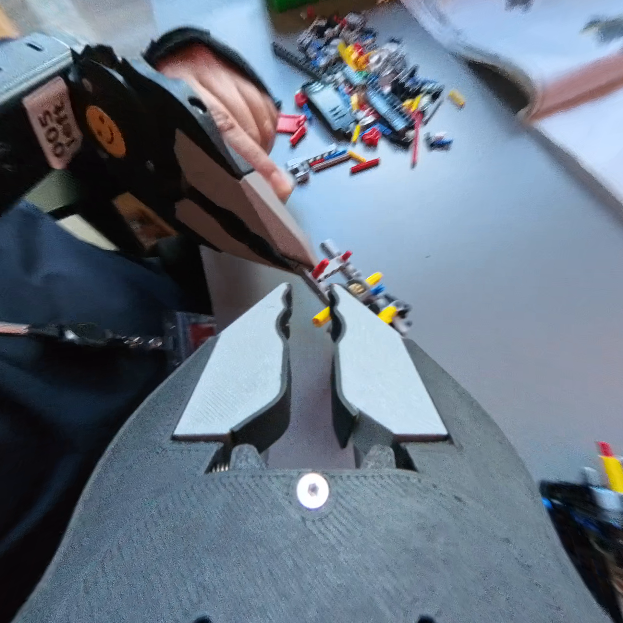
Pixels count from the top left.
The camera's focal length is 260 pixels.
Query: What's the range from the camera to the smooth grey table at 489,269?
A: 151.6 centimeters
B: 21.2 centimeters
C: 78.7 centimeters
D: 40.9 centimeters
Result: B
Query: What's the range from the camera to the point at 546,279?
A: 4.3 centimeters
B: 9.4 centimeters
C: 20.3 centimeters
D: 44.0 centimeters
Result: C
Query: What's the range from the camera to the point at 188,399?
A: 7.2 centimeters
B: 4.3 centimeters
Result: A
Query: What's the range from the camera to the point at 434,130?
A: 26.7 centimeters
B: 12.8 centimeters
Result: A
Query: What's the range from the camera to the point at 50,265?
A: 29.5 centimeters
B: 20.2 centimeters
C: 13.9 centimeters
Result: B
